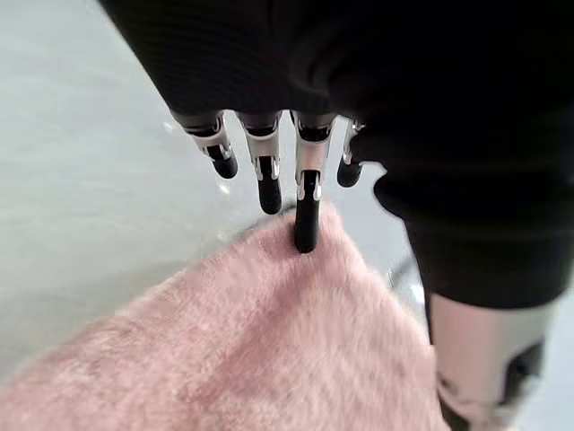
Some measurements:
What is the depth value of the spot at (229, 84)? Tell me briefly.
=> That's 79 mm.
What is the depth value of the spot at (226, 317)? Tell me briefly.
=> That's 169 mm.
What is the depth value of the spot at (173, 191)? Tell me briefly.
=> That's 239 mm.
